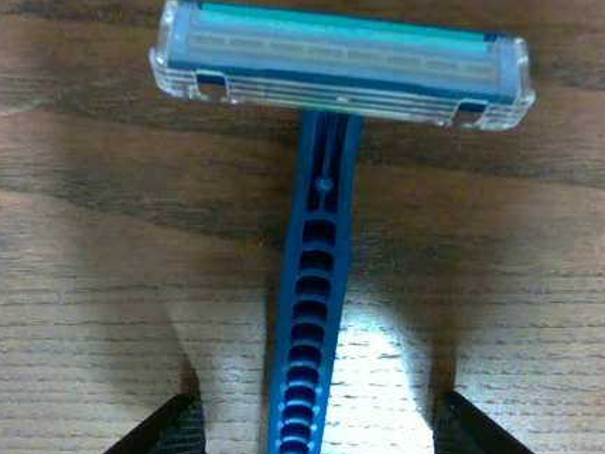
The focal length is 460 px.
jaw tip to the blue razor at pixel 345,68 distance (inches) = 2.8
